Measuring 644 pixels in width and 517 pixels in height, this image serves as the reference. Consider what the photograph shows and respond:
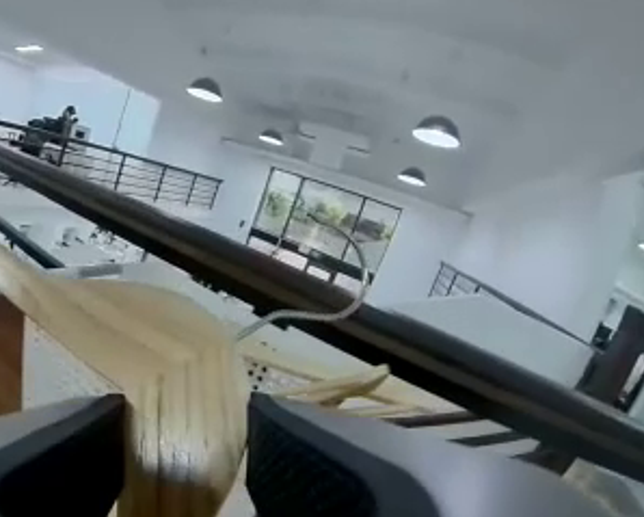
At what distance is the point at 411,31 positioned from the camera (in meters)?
3.638

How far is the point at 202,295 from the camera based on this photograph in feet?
1.645

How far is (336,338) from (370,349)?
0.050 meters

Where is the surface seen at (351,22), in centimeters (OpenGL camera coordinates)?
(56.5, 290.9, -374.3)

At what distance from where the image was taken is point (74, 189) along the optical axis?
21.51 inches

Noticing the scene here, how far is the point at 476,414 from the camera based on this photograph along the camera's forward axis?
0.467 meters

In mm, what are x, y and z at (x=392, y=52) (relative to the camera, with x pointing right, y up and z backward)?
(1102, 2681, -4162)

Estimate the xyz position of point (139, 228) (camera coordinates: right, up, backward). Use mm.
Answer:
(-322, 53, -520)

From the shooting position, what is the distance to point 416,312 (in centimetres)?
197.7

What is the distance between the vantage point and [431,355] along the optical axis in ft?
1.508

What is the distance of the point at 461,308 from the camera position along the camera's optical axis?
194.9 cm

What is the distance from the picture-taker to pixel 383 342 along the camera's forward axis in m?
0.467

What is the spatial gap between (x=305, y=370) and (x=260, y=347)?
2.99 inches

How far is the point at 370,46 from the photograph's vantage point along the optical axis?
13.581ft

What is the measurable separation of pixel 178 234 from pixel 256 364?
0.818ft
